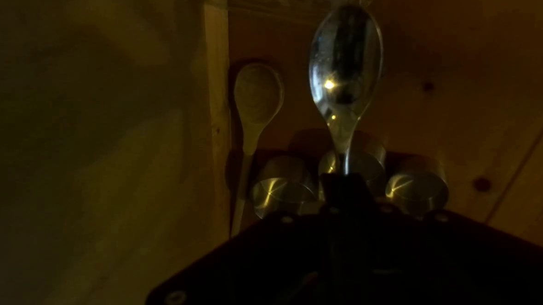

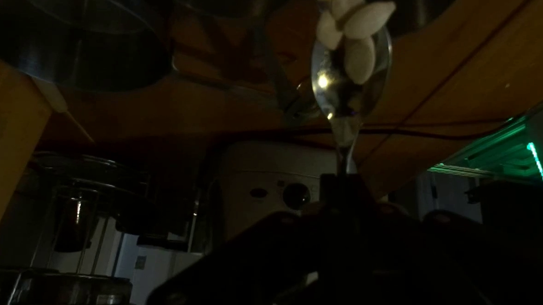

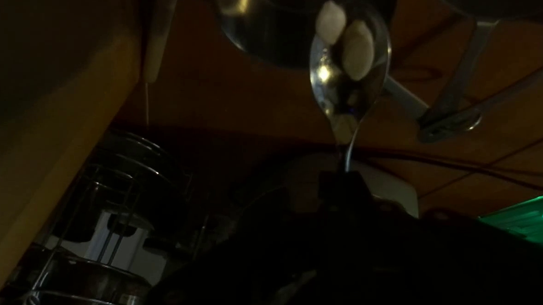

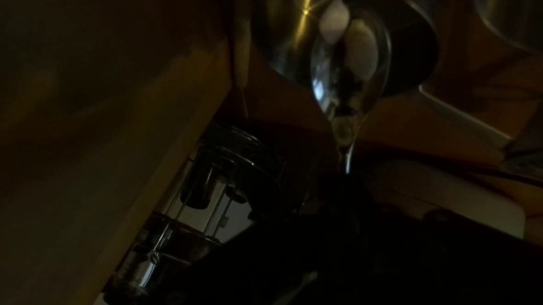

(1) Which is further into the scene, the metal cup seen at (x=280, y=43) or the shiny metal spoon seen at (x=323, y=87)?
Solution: the metal cup
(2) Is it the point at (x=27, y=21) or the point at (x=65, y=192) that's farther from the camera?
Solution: the point at (x=65, y=192)
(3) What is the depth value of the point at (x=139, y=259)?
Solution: 35.6 centimetres
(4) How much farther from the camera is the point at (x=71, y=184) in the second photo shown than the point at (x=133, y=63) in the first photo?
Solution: 18.4 centimetres
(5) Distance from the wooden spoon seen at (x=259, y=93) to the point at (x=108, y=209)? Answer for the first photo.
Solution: 18.2 centimetres
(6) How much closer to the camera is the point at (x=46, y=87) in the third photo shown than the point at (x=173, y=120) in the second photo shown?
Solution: 17.0 centimetres
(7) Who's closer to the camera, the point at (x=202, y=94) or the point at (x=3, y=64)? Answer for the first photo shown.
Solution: the point at (x=3, y=64)
